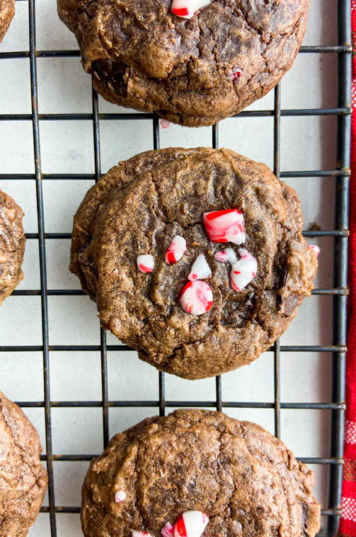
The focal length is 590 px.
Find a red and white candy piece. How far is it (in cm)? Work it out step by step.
Pixel: (225, 226)
Edges: (203, 220), (243, 232)
Size in pixels = √((243 − 203)² + (232 − 220)²) = 42 px
Actual size ≈ 1.2 cm
Depth = focal length × actual size / size in pixels = 590 × 1.2 / 42 = 16.9 cm
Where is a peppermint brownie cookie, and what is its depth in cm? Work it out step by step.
Pixel: (191, 259)
Edges: (83, 201), (296, 309)
Size in pixels = √((296 − 83)² + (309 − 201)²) = 239 px
Actual size ≈ 7.0 cm
Depth = focal length × actual size / size in pixels = 590 × 7.0 / 239 = 17.3 cm
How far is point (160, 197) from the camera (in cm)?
17.4
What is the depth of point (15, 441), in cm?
18.5
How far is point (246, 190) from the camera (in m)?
0.172
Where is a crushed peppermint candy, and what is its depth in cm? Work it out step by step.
Pixel: (242, 270)
Edges: (235, 290), (249, 252)
Size in pixels = √((249 − 235)² + (290 − 252)²) = 40 px
Actual size ≈ 1.2 cm
Depth = focal length × actual size / size in pixels = 590 × 1.2 / 40 = 17.7 cm
